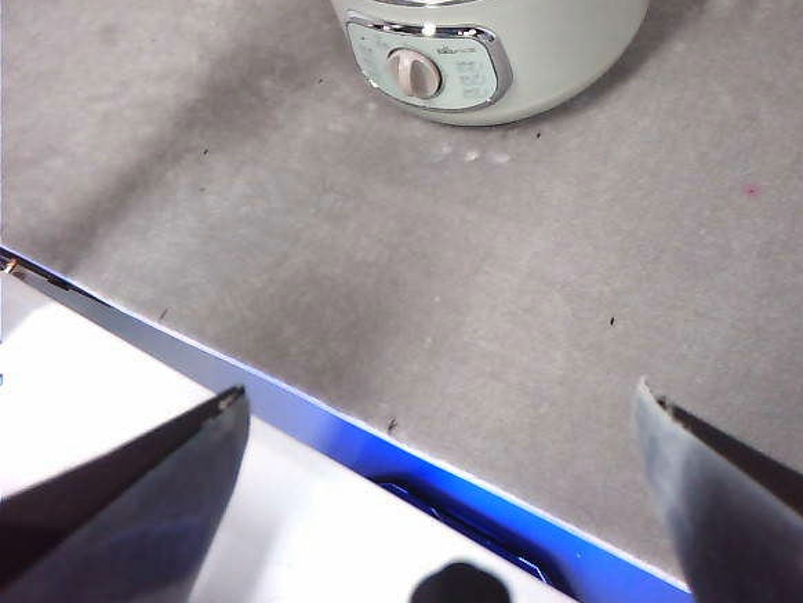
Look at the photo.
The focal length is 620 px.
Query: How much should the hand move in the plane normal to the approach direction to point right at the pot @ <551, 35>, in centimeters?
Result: 6.4 right; 7.5 up
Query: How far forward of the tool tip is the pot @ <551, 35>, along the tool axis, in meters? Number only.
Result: 0.317
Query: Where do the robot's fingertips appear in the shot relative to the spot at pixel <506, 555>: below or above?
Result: above
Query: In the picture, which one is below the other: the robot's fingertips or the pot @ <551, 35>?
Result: the robot's fingertips
